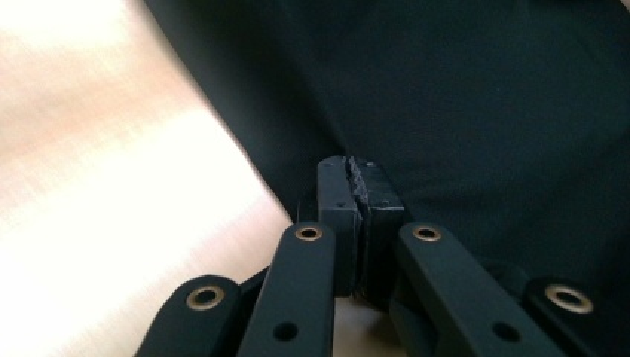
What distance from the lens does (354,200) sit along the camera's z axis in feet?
0.296

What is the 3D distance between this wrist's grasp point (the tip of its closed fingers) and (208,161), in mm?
49

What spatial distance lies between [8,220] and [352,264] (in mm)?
100

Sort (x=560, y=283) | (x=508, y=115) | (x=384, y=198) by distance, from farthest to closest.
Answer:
(x=508, y=115) > (x=384, y=198) > (x=560, y=283)

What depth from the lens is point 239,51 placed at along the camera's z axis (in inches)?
4.70

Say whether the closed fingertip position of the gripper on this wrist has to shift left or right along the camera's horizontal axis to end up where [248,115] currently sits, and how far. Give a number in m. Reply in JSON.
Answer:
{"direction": "left", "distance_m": 0.035}

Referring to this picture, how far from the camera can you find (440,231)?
7.5 cm

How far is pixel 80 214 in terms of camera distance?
0.323 ft

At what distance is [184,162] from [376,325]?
8.4 centimetres

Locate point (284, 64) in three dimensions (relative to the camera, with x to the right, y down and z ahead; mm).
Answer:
(-12, -44, 123)

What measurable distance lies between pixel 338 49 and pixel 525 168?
115 millimetres

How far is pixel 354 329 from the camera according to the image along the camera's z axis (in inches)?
3.99

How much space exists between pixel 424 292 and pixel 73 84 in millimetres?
126

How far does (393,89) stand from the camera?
0.535 feet

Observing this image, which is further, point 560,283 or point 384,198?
point 384,198

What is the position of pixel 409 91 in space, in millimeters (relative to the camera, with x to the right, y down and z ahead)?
(48, -45, 166)

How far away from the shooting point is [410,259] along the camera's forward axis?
6.8 centimetres

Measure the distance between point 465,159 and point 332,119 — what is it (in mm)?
75

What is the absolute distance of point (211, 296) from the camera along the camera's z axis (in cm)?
6.1

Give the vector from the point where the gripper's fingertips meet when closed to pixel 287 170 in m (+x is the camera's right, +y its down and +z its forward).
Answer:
(-0.020, -0.005, 0.008)

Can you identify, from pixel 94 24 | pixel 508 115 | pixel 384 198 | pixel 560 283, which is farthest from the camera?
pixel 508 115

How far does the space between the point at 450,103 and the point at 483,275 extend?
13.3 cm

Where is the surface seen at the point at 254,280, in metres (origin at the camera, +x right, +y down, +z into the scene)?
(-0.013, 0.022, 0.070)

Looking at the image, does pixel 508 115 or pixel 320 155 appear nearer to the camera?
pixel 320 155

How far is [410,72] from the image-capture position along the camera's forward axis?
170 millimetres

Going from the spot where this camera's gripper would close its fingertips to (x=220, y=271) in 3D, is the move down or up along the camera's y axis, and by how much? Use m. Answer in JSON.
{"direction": "down", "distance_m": 0.028}

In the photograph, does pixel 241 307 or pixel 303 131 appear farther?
pixel 303 131
